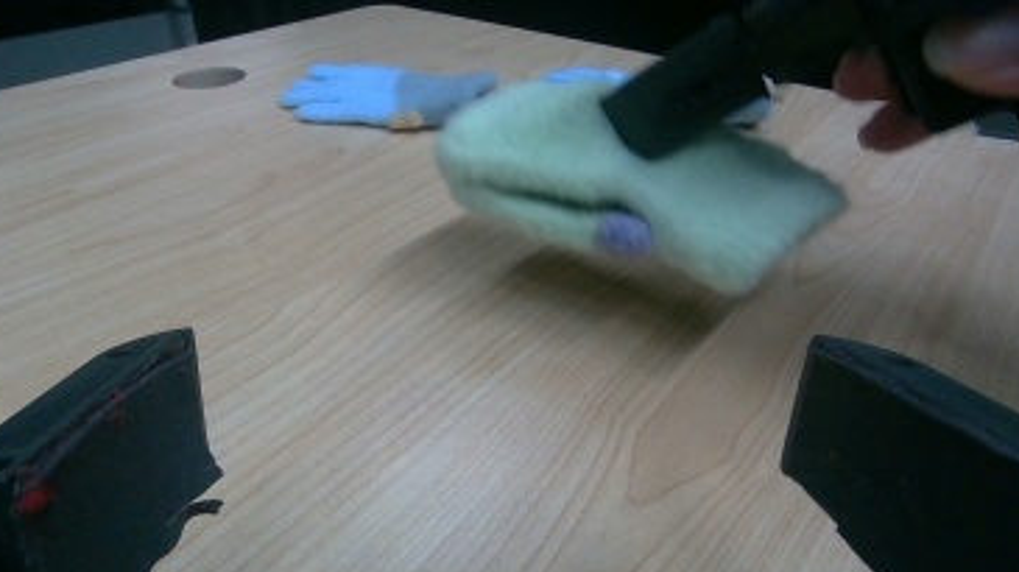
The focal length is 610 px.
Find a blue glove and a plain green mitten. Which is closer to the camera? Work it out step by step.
Blue glove: at (383, 96), depth: about 35.4 cm
Plain green mitten: at (543, 174), depth: about 18.1 cm
Depths: 18.1 < 35.4
Closer to the camera: plain green mitten
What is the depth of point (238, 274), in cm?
22.8
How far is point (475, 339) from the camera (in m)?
0.199
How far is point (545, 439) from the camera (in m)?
0.166
